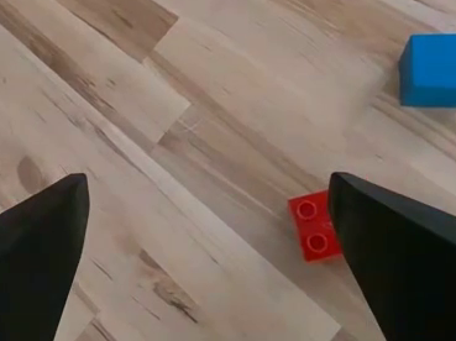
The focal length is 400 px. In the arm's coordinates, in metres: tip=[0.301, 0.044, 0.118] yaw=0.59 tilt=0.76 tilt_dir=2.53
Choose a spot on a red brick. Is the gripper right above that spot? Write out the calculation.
Red brick: pixel (312, 225)
Where the gripper would land: (269, 224)
Error right in the image ≈ 0.023 m
Error up in the image ≈ -0.003 m
Image right, in the arm's axes = (cos(yaw), sin(yaw)) = (cos(0.59), sin(0.59)) = (0.831, 0.556)
Image up, in the arm's axes = (-sin(yaw), cos(yaw)) = (-0.556, 0.831)
Move = error right × image right + error up × image up = 0.023 × (0.831, 0.556) + (-0.003) × (-0.556, 0.831) = (0.021, 0.010) m
Goal = tip + move = (0.301, 0.044) + (0.021, 0.010) = (0.322, 0.054) m
Distance to move = √(0.021² + 0.010²) = 0.023 m
Lined up (within 0.02 m)? 0.023 ≥ 0.02, so no
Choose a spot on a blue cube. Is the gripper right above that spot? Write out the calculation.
Blue cube: pixel (441, 69)
Where the gripper would land: (269, 224)
Error right in the image ≈ 0.092 m
Error up in the image ≈ 0.069 m
Image right, in the arm's axes = (cos(yaw), sin(yaw)) = (cos(0.59), sin(0.59)) = (0.831, 0.556)
Image up, in the arm's axes = (-sin(yaw), cos(yaw)) = (-0.556, 0.831)
Move = error right × image right + error up × image up = 0.092 × (0.831, 0.556) + 0.069 × (-0.556, 0.831) = (0.038, 0.108) m
Goal = tip + move = (0.301, 0.044) + (0.038, 0.108) = (0.339, 0.152) m
Distance to move = √(0.038² + 0.108²) = 0.114 m
Lined up (within 0.02 m)? 0.114 ≥ 0.02, so no
